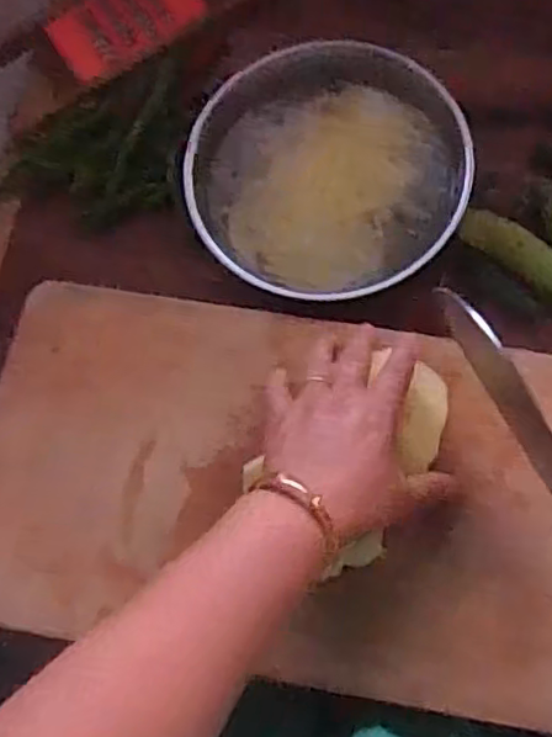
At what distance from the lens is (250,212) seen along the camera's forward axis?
59.8 cm

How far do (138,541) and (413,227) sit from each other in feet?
0.954

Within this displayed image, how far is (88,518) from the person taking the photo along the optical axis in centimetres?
53.6

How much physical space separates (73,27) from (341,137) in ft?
0.881

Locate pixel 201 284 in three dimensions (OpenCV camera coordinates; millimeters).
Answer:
(-60, -71, 669)

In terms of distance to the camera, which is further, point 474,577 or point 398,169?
point 398,169

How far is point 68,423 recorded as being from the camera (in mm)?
559

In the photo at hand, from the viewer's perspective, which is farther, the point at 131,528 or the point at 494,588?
the point at 131,528

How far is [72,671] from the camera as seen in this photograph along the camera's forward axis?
33.7 centimetres

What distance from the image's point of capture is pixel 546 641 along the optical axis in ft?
1.507

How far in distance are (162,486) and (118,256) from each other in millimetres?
220

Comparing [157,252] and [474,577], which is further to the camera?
[157,252]

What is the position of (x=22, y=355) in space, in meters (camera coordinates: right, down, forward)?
(-0.174, -0.009, 0.575)

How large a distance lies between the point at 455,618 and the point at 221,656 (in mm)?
181

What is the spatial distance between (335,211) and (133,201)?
0.180 metres

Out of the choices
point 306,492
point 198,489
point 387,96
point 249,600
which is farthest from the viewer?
point 387,96

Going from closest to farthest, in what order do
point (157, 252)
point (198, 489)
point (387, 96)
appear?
point (198, 489)
point (387, 96)
point (157, 252)

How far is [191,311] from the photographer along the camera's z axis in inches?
22.25

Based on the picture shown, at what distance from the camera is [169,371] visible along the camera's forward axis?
0.554 meters

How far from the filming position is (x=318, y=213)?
590mm

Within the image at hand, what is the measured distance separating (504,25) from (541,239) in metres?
0.249

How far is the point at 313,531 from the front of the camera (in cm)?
40.3

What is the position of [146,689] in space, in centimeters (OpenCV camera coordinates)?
(-5.2, 13.2, 33.3)
